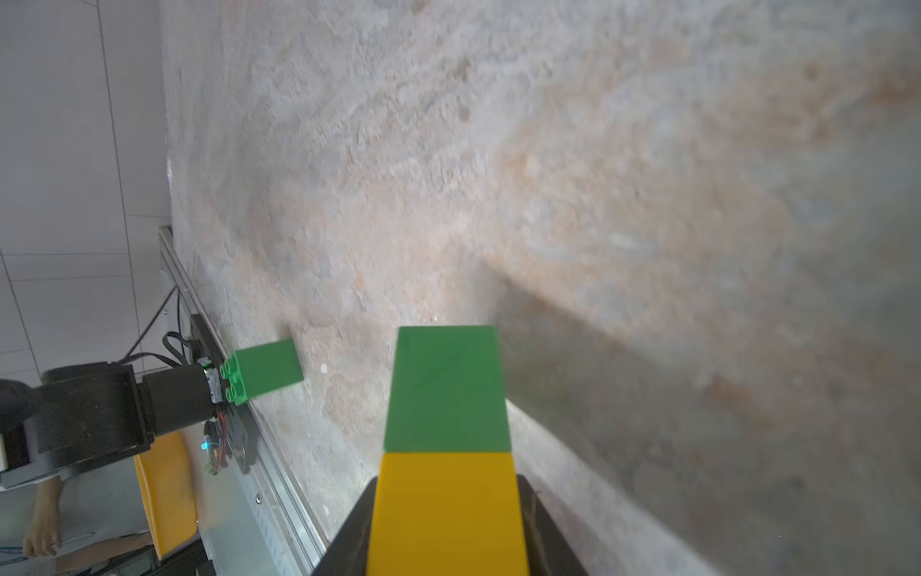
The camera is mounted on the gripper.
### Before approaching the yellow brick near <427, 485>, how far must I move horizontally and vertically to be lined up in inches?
left by 0.2 inches, then up by 0.4 inches

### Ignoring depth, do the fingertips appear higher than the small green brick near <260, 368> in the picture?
no

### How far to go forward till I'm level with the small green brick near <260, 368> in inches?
approximately 4.7 inches

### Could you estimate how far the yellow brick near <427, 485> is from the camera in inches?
approximately 3.3 inches

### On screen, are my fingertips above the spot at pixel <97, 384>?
no

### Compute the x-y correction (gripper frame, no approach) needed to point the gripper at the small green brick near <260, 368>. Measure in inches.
left by 5.2 inches, then down by 2.0 inches

